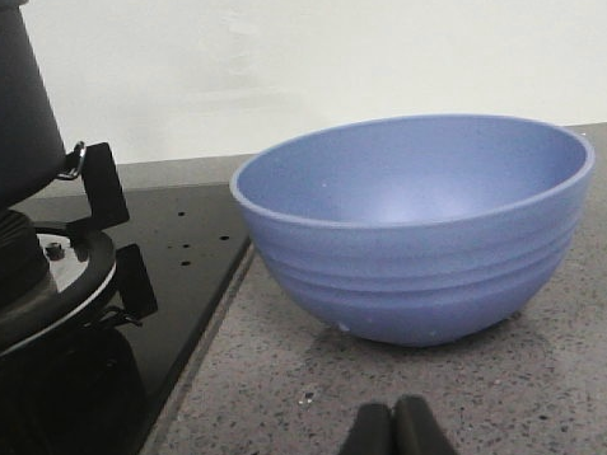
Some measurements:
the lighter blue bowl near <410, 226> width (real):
12.1 centimeters
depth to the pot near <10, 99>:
27.2 centimeters
